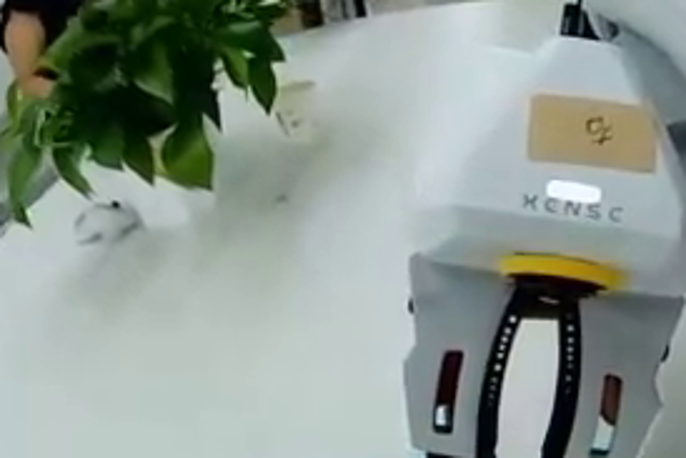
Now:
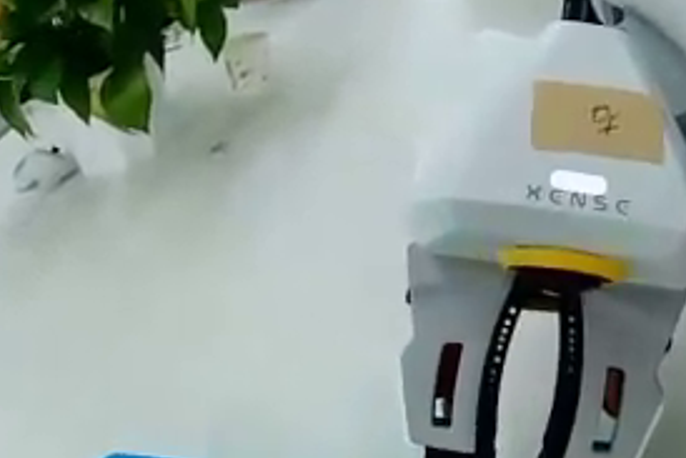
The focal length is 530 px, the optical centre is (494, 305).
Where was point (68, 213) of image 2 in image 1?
[134, 265]
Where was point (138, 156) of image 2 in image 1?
[200, 209]
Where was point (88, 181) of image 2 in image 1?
[151, 233]
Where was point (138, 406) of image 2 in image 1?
[238, 454]
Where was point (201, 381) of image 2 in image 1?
[296, 429]
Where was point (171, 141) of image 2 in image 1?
[230, 192]
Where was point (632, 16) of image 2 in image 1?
moved
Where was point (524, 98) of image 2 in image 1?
moved
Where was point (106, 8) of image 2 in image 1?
[162, 79]
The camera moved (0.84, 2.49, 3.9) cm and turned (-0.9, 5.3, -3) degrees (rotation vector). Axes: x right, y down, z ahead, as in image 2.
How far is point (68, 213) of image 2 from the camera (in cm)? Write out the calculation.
Match in image 1: (134, 265)
Lens distortion: too large to triangulate
Depth ≈ 43.0 cm
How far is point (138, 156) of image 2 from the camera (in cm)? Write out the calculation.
Match in image 1: (200, 209)
Lens distortion: too large to triangulate
Depth ≈ 50.3 cm
